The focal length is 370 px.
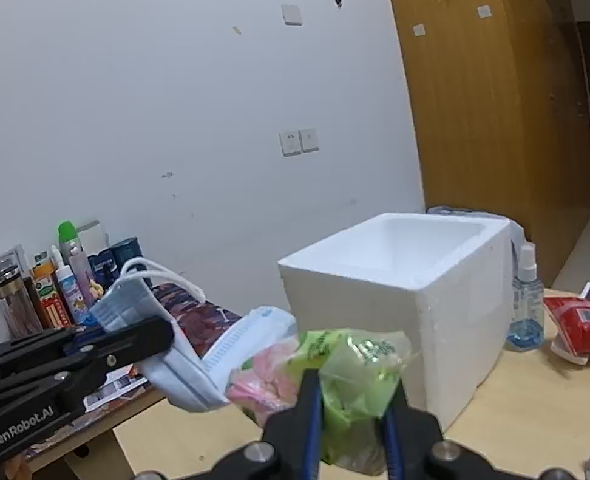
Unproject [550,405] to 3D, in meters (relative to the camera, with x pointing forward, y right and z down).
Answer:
(0.271, 0.245, 0.157)

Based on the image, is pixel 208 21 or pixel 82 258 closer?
pixel 82 258

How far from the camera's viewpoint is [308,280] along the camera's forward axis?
335mm

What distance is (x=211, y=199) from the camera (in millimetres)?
1181

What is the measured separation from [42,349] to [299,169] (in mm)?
1272

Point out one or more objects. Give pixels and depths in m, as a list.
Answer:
- green plastic bag (356, 382): 0.098 m

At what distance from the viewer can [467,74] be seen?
4.848ft

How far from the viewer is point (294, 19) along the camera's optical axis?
130.1 cm

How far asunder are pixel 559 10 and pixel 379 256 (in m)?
3.198

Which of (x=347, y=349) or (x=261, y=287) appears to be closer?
(x=347, y=349)

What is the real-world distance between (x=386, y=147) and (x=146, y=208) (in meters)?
1.121

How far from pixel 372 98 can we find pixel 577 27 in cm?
304.5

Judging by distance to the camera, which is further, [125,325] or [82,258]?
[82,258]

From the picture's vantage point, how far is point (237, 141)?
1.221 metres

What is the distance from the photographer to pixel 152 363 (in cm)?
18.4

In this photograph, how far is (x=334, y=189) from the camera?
4.927ft

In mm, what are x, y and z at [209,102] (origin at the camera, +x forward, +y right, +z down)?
(1144, -290, -452)

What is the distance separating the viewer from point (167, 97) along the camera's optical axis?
105.5 centimetres
